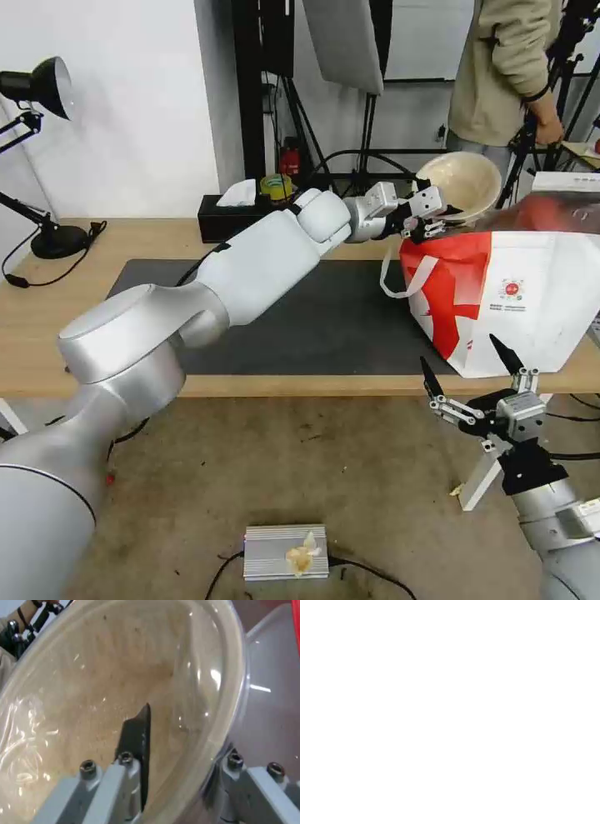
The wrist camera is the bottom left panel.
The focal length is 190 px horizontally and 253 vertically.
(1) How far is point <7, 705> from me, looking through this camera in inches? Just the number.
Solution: 7.3
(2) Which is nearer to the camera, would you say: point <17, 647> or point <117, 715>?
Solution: point <117, 715>
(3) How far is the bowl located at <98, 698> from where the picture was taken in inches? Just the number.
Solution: 8.0
